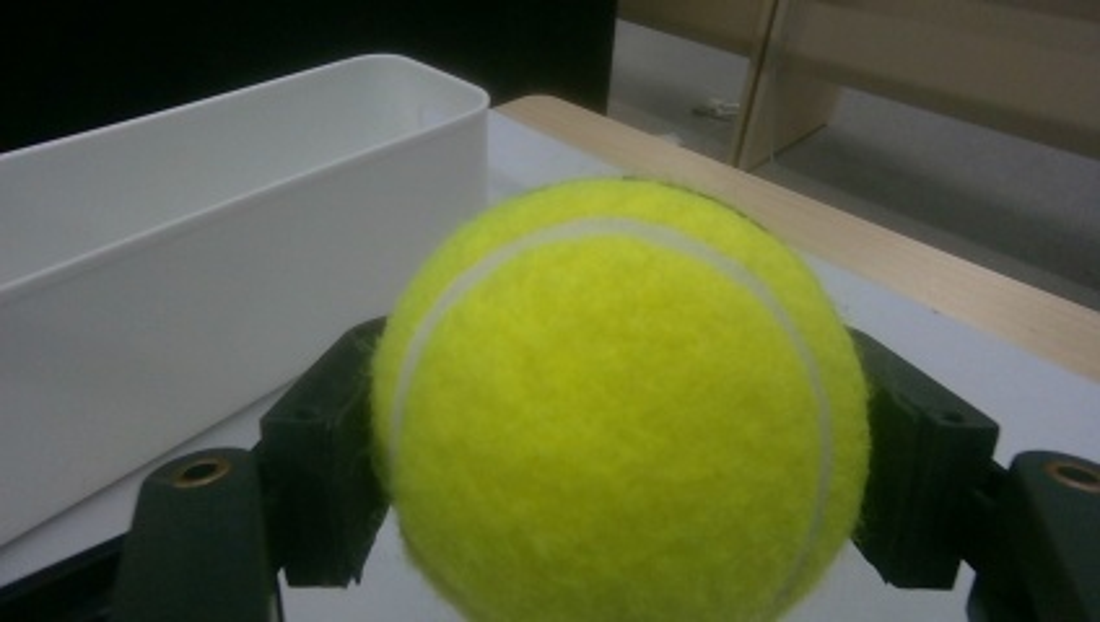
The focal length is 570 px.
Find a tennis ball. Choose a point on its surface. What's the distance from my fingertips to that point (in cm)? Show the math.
Where the fingertips would meet: pixel (593, 343), depth ≈ 11.2 cm
Tennis ball: pixel (621, 397), depth ≈ 6.0 cm
Ahead = object depth − fingertip depth = 6.0 − 11.2 = -5.2 cm
Right of the fingertips ≈ -0.1 cm
Down from the fingertips ≈ 0.3 cm
Total distance = √(ahead² + right² + down²) = √((-5.2)² + (-0.1)² + 0.3²) = 5.2 cm
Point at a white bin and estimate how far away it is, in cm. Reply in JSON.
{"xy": [224, 226], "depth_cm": 19.2}
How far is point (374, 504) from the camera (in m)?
0.076
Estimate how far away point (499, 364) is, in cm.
6.2
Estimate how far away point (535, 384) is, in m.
0.061
